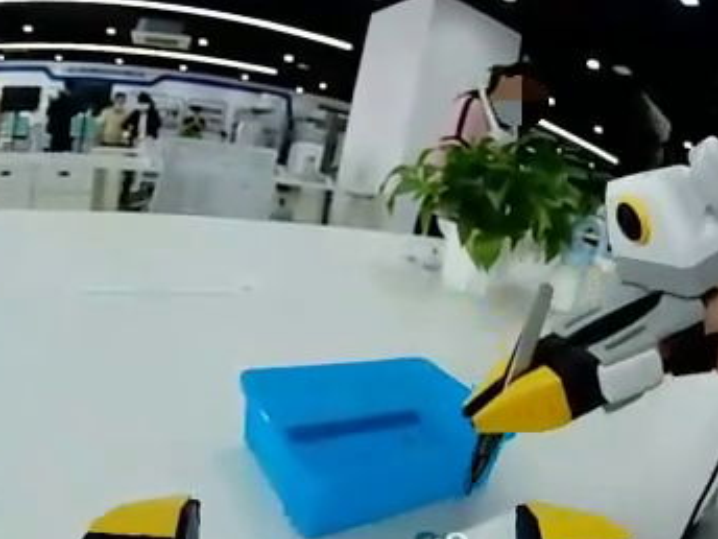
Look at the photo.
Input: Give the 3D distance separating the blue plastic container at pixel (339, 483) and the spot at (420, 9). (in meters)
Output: 3.43 metres
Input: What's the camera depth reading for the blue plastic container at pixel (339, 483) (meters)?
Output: 0.21 metres
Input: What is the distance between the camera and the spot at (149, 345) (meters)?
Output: 0.41 metres
